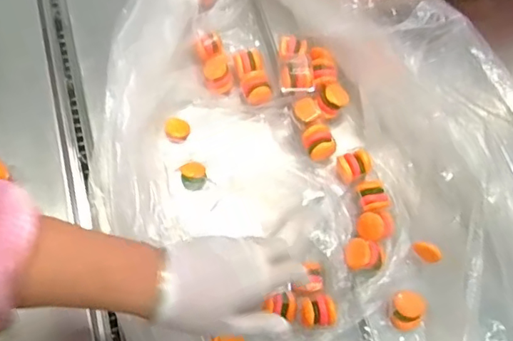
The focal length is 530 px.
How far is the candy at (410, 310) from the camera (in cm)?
50.9
